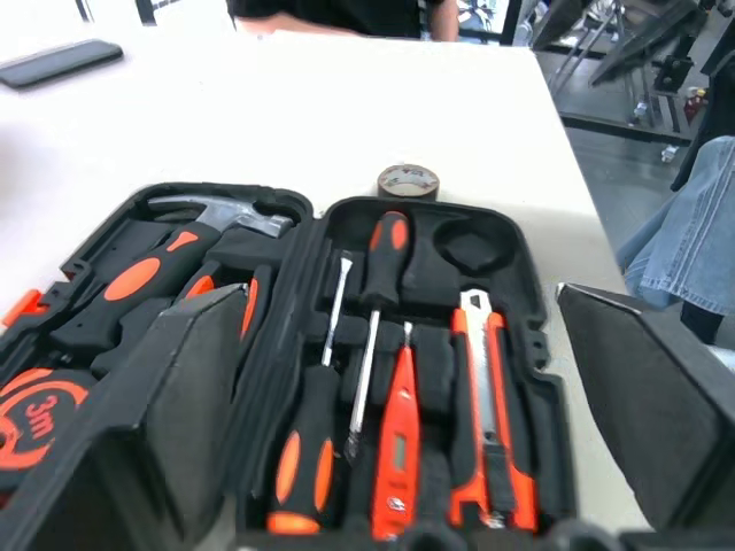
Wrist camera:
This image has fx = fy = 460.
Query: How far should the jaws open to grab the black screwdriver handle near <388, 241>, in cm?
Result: About 2.4 cm across.
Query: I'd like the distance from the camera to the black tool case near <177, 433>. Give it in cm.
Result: 6.7 cm, roughly.
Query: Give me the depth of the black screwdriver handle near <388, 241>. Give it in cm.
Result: 30.4 cm.
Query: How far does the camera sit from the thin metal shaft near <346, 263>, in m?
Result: It's roughly 0.300 m from the lens.
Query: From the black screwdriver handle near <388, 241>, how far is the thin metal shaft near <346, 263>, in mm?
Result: roughly 32 mm
